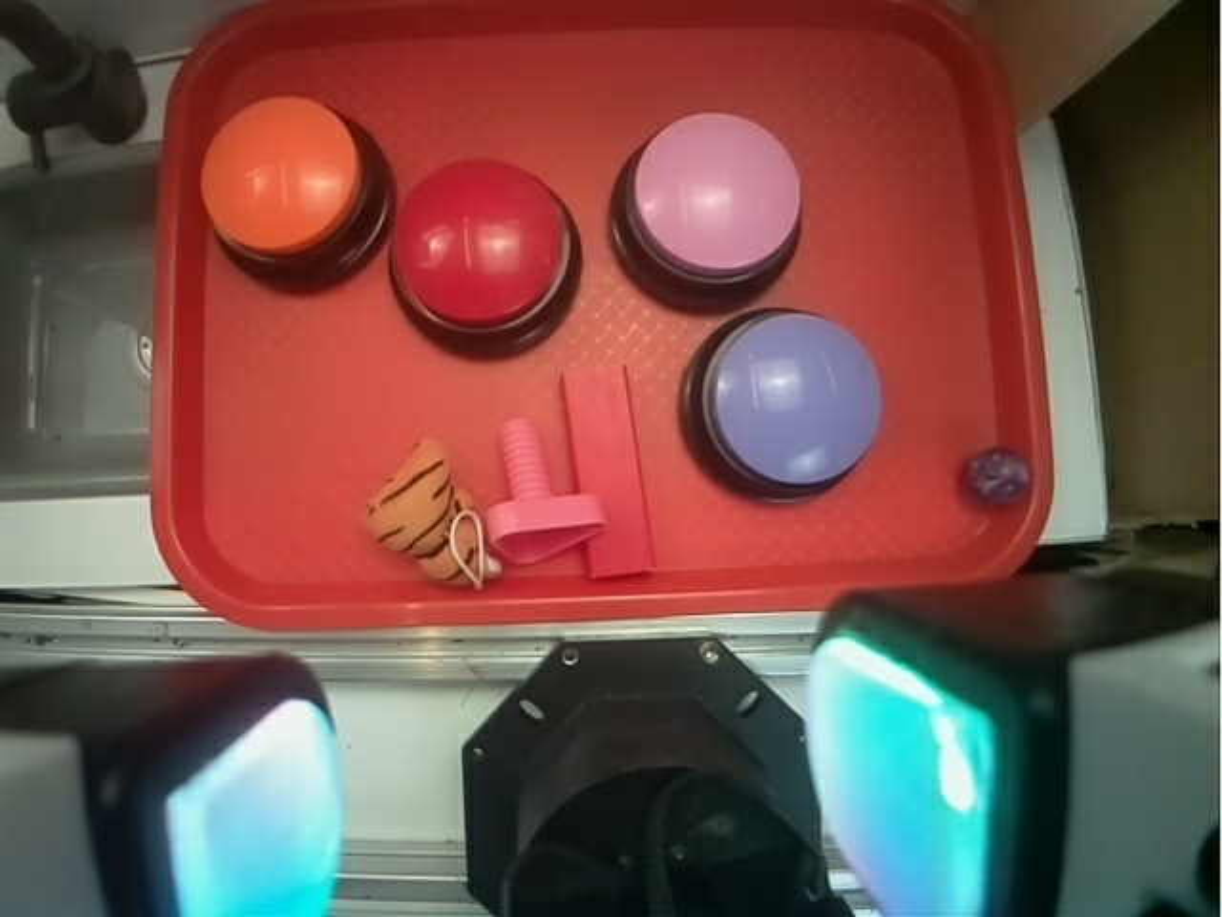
[request] If a robot asked for the item further left, in the camera's view, chose wrongly, which did it take, the orange striped tiger plush at (x=422, y=511) or the pink button at (x=711, y=197)?
[reply] the pink button
[request] If the picture were mirrored vertically, on which side of the orange striped tiger plush at (x=422, y=511) would the pink button at (x=711, y=197) show up, left or right?
[reply] right
[request] Zoomed in at the top of this image and scrolling down, which of the pink button at (x=711, y=197) or the orange striped tiger plush at (x=422, y=511) comes into view first?
[reply] the pink button
[request] Would you be wrong to say the small purple ball at (x=991, y=476) is in neither the centre nor the left of the picture?
[reply] no
